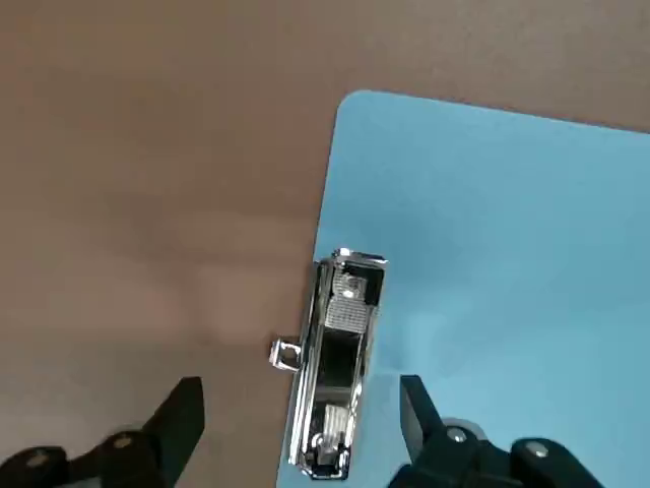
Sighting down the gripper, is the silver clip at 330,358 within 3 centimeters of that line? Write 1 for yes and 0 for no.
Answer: 1
